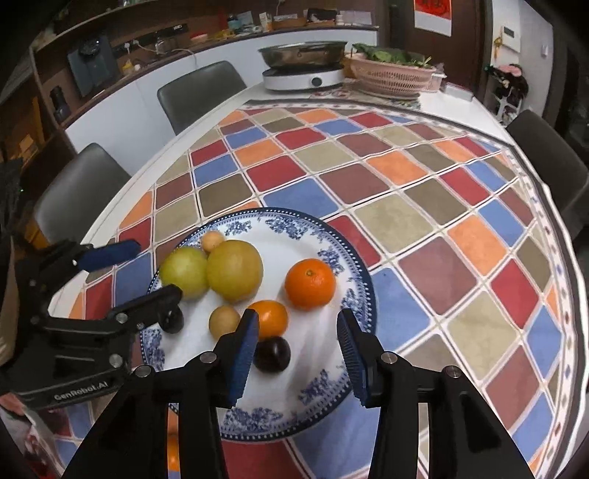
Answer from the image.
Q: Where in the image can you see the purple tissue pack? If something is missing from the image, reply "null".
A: null
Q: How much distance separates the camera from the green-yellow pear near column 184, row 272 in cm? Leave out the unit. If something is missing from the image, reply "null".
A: 17.6
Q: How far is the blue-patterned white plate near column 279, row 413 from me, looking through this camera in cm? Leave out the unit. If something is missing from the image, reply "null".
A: 13.2
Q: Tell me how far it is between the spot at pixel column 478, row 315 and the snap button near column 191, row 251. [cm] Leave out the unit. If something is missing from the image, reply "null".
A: null
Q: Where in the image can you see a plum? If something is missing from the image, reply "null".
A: column 272, row 354
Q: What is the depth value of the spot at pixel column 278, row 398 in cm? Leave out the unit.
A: 14.2
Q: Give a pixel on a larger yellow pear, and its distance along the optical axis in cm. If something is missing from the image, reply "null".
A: column 235, row 271, 16.7 cm
